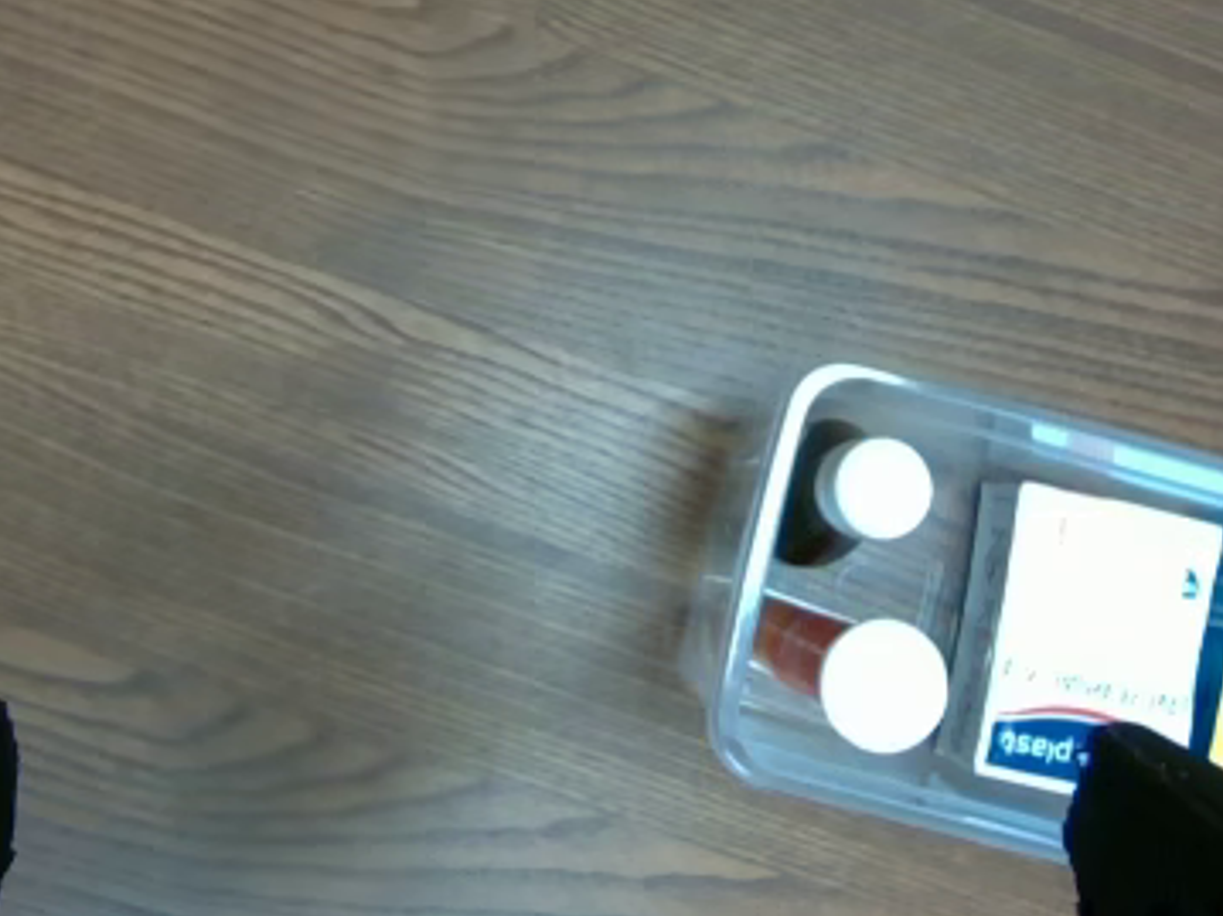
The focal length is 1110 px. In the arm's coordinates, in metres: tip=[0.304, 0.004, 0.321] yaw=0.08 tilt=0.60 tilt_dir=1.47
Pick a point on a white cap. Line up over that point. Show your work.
White cap: pixel (887, 686)
Where the gripper would land: (428, 569)
Error right in the image ≈ 0.117 m
Error up in the image ≈ -0.022 m
Image right, in the arm's axes = (cos(yaw), sin(yaw)) = (cos(0.08), sin(0.08)) = (0.997, 0.080)
Image up, in the arm's axes = (-sin(yaw), cos(yaw)) = (-0.080, 0.997)
Move = error right × image right + error up × image up = 0.117 × (0.997, 0.080) + (-0.022) × (-0.080, 0.997) = (0.118, -0.013) m
Target = tip + move = (0.304, 0.004) + (0.118, -0.013) = (0.422, -0.009) m
Length of the move = √(0.118² + (-0.013)²) = 0.119 m
Lined up to begin with (within 0.02 m)? 0.119 ≥ 0.02, so no
